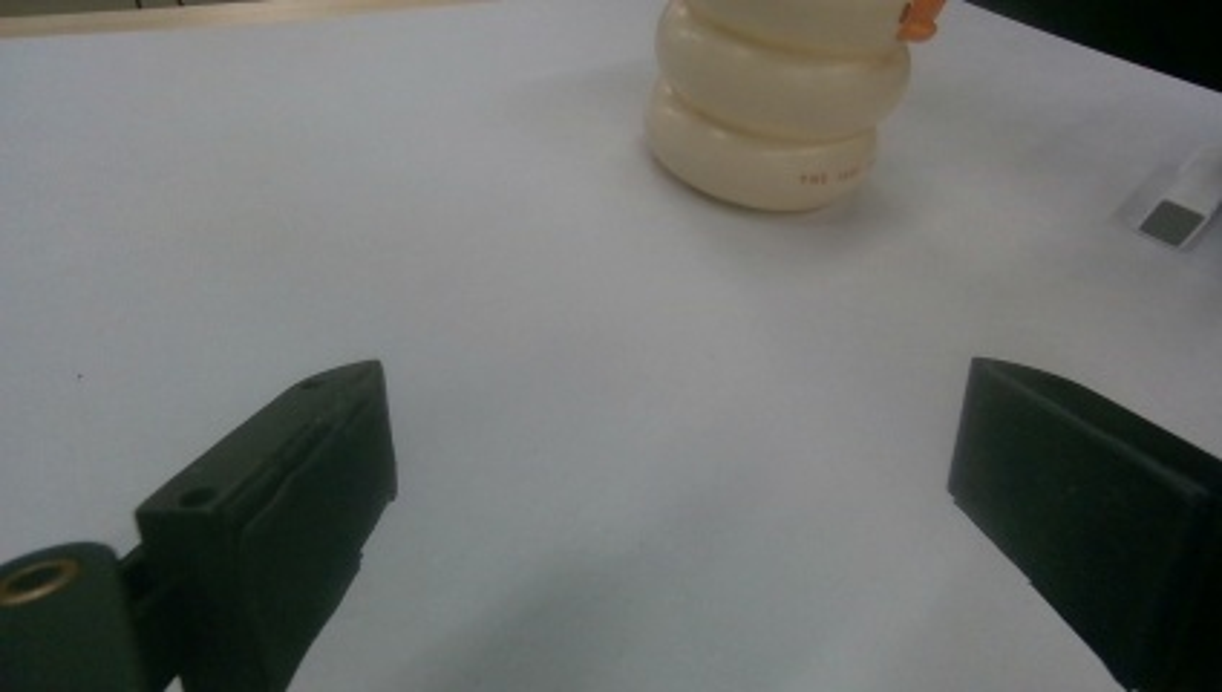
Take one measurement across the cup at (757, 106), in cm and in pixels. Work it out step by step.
Physical size ≈ 9.6 cm
Opposite edges: (649, 106), (894, 106)
Size in the image = 894 - 649 = 245 px
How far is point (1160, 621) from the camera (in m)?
0.061
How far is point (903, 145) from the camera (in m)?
0.327
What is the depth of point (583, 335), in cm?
20.0
